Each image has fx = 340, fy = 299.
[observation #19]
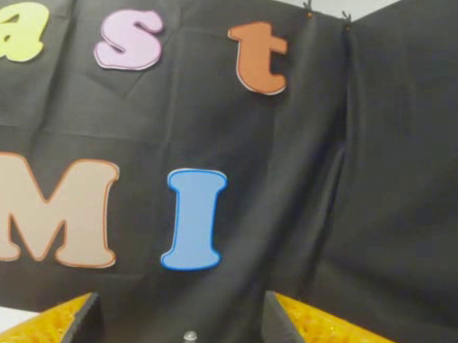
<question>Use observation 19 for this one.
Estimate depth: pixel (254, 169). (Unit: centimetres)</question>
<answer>~98.2 cm</answer>
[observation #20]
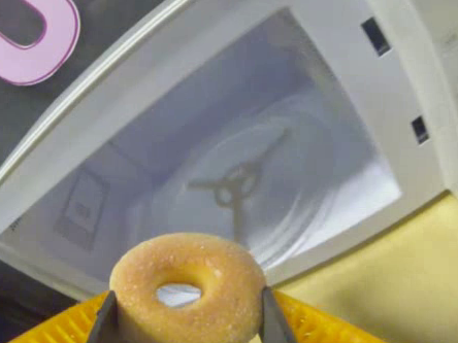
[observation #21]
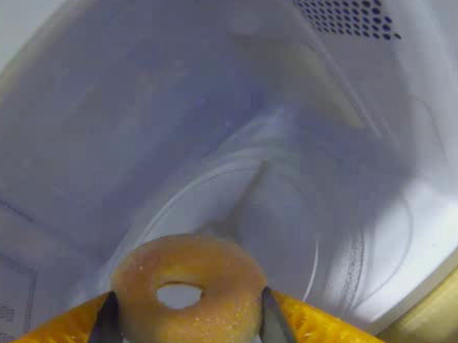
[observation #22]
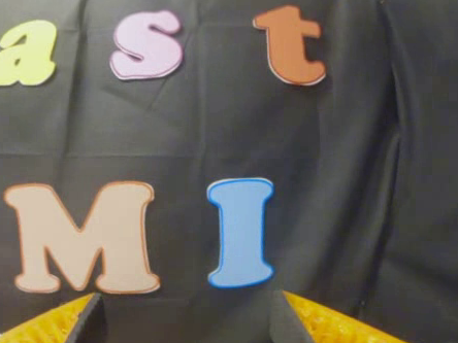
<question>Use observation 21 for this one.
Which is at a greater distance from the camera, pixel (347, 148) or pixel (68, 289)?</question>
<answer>pixel (68, 289)</answer>
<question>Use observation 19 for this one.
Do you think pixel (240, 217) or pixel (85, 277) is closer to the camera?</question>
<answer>pixel (85, 277)</answer>
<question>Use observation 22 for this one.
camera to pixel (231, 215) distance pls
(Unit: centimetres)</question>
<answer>~82.3 cm</answer>
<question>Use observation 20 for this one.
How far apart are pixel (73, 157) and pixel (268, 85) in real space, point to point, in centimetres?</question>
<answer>~29.7 cm</answer>
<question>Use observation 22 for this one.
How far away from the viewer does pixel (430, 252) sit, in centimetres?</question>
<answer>~71.4 cm</answer>
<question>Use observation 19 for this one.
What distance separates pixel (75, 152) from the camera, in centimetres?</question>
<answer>~78.9 cm</answer>
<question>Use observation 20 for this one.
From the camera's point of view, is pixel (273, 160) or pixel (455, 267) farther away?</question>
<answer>pixel (273, 160)</answer>
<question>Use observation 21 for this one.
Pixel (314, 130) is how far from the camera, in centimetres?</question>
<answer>~24.6 cm</answer>
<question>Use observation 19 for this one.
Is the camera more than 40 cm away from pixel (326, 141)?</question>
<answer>yep</answer>
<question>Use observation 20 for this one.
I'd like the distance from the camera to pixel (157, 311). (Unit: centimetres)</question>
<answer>~12.5 cm</answer>
